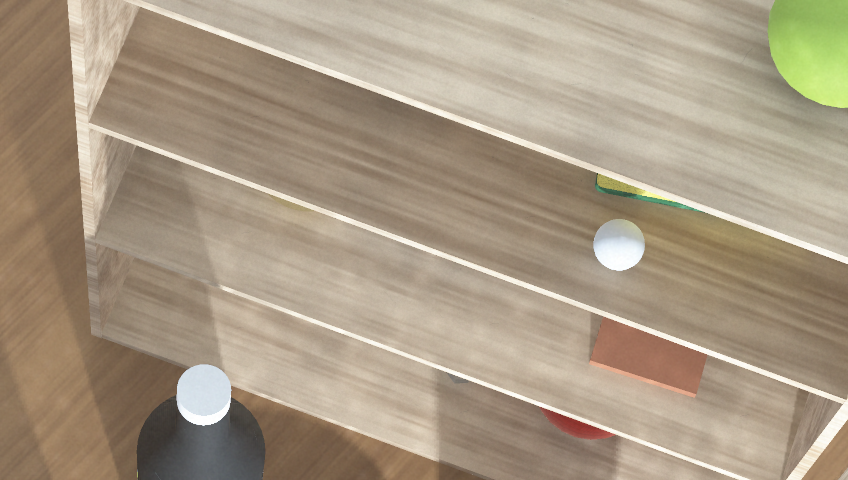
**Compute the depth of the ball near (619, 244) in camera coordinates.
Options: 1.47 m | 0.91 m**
1.47 m

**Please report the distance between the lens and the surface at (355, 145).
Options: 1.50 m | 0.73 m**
1.50 m

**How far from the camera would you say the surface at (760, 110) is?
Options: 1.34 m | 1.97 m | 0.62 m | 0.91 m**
1.34 m

